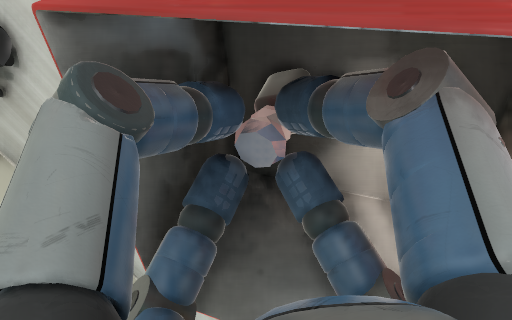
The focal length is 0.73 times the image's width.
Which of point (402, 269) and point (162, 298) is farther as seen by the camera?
point (162, 298)

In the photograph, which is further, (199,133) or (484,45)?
(484,45)

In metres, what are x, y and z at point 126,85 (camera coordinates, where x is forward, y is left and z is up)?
(0.090, 0.031, 0.018)

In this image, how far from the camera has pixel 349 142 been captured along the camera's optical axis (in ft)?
0.362

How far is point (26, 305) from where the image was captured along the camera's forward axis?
0.158 ft

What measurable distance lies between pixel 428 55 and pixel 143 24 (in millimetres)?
94

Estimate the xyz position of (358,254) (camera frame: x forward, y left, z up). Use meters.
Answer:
(0.137, -0.037, -0.034)

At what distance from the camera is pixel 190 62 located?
0.535 feet

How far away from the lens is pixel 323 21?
6.9cm

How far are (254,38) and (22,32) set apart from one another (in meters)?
0.165

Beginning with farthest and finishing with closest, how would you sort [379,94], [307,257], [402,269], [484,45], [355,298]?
1. [307,257]
2. [484,45]
3. [379,94]
4. [402,269]
5. [355,298]

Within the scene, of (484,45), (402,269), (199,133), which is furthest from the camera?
(484,45)

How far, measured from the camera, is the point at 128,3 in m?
0.086

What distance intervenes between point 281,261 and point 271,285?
1.4 centimetres

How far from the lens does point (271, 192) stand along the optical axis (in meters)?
0.221

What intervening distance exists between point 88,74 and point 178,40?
0.075 meters

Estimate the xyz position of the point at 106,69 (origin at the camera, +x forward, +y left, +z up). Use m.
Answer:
(0.090, 0.035, 0.021)

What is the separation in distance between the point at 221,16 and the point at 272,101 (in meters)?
0.090

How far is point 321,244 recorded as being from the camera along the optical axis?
142 mm

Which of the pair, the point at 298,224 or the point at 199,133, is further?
the point at 298,224

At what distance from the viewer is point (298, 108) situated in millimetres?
126

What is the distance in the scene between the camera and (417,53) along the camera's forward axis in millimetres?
89
